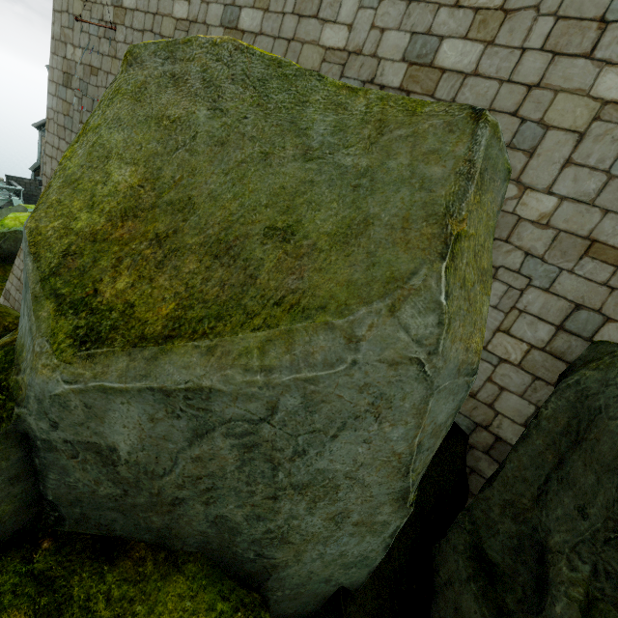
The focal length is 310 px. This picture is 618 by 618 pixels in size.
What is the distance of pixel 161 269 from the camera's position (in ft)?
7.07

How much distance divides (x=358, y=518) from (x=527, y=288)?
11.8 feet

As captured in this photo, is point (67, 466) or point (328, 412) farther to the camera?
point (67, 466)

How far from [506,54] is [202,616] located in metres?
6.48

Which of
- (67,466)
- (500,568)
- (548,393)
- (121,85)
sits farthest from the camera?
(548,393)

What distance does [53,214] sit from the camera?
2.26 meters

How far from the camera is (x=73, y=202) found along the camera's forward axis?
2305mm

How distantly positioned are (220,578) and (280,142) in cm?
337

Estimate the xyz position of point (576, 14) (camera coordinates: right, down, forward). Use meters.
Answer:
(3.06, -3.36, 3.53)

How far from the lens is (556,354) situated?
160 inches

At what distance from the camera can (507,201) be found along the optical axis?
4098 millimetres

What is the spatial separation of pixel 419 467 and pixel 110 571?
2293 millimetres

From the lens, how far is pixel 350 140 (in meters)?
2.19

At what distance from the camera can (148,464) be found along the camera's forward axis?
2025mm

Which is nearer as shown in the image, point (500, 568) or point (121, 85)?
point (121, 85)

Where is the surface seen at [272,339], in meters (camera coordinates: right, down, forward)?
(-0.21, 0.18, 1.82)

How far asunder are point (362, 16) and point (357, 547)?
22.2 feet

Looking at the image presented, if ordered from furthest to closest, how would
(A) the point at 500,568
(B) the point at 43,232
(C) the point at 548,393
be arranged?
(C) the point at 548,393
(A) the point at 500,568
(B) the point at 43,232

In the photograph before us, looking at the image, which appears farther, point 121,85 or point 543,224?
point 543,224

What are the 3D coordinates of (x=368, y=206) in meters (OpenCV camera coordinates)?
(0.39, -0.67, 2.01)

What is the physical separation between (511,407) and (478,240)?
3.59 m

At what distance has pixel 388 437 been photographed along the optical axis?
2.04 metres

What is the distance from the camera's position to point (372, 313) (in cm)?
175
